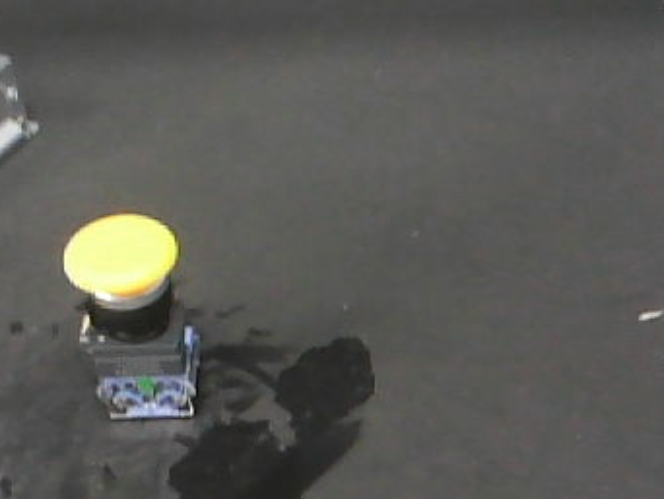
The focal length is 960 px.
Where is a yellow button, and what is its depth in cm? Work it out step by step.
Location: (121, 255)
Edges: (65, 255), (177, 255)
Apparent span = 177 - 65 = 112 px
True span ≈ 3.8 cm
Distance from the camera = focal length × true span / apparent span = 960 × 3.8 / 112 = 32.6 cm
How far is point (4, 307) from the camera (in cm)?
42.3
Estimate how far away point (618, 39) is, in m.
0.567
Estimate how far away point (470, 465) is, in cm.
35.7
